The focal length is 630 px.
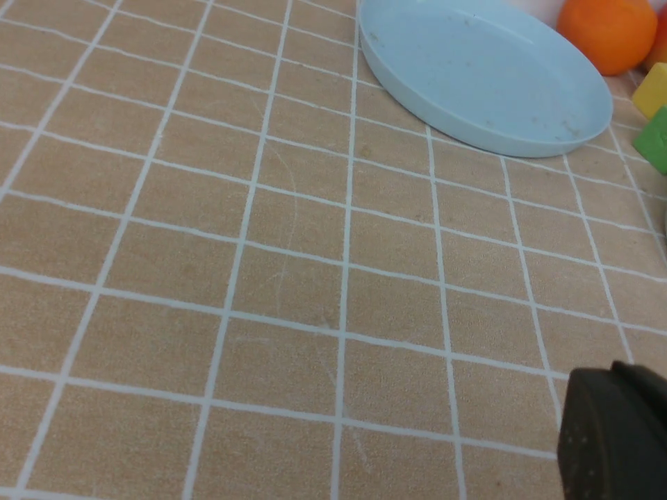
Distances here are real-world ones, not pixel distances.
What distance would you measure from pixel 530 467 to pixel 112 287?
0.182 m

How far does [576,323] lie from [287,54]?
0.821 feet

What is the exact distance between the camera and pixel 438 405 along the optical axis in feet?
0.849

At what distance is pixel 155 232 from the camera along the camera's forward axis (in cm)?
28.1

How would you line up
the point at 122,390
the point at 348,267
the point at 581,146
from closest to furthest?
the point at 122,390, the point at 348,267, the point at 581,146

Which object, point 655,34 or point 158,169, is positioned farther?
point 655,34

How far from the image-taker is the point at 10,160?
0.287 metres

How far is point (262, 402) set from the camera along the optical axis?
237 millimetres

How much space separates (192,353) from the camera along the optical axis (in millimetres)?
244

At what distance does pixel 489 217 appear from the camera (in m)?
0.363

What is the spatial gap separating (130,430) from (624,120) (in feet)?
1.363

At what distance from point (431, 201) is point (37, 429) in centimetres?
22.9

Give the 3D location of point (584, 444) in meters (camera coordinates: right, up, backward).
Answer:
(0.040, -0.031, -0.098)

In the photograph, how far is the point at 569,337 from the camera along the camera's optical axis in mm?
312

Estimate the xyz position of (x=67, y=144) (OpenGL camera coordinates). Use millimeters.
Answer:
(-125, 50, -305)

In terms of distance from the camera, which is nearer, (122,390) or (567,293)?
(122,390)

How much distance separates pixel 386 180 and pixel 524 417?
154 millimetres

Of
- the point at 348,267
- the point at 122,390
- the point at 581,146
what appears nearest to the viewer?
the point at 122,390

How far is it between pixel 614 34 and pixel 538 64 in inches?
2.47

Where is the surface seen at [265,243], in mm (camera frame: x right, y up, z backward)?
(-32, 3, -297)

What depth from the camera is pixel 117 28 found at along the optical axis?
0.384m

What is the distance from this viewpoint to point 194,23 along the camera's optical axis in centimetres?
41.0

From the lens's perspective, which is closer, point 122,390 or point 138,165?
point 122,390
